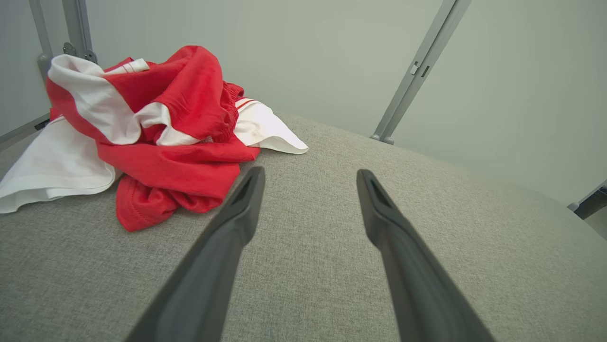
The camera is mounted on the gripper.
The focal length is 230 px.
In this image, the depth of the garment @ 160,133 is roughly 20.1 cm.
From the lens, the spot at 266,84 is about 71.0 cm away.
From where the picture was taken, the spot at 550,326 is about 22.3 cm away.
The distance separating the garment @ 160,133 and the spot at 382,151 is roughly 34.8 cm.
The spot at 382,151 has a depth from the camera of 42.1 cm.
The z-distance from the camera to the spot at 529,275 is 27.2 cm.
